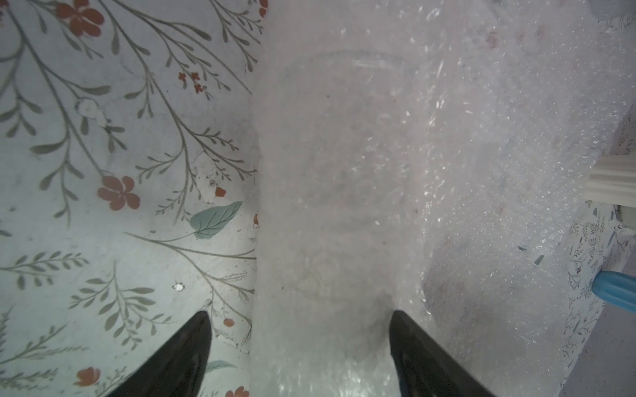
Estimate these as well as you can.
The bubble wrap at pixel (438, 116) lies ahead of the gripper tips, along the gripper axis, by 12.6 centimetres.
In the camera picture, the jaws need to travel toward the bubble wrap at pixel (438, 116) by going up.
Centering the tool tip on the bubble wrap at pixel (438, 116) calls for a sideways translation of 11.0 centimetres to the right.
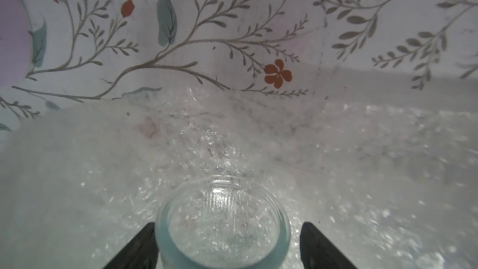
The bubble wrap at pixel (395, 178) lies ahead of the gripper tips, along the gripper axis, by 1.9 centimetres.
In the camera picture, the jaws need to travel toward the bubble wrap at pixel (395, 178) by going up.
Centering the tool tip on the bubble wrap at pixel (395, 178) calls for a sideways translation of 9.2 centimetres to the right.
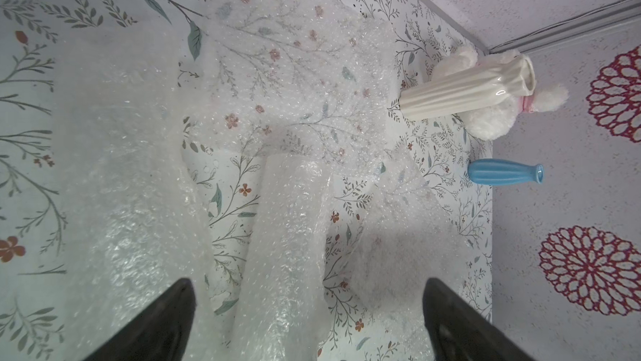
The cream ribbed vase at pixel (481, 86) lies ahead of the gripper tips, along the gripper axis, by 28.6 centimetres.
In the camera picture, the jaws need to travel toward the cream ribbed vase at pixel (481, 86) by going up.
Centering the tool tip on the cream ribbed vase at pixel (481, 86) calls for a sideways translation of 24.3 centimetres to the right.
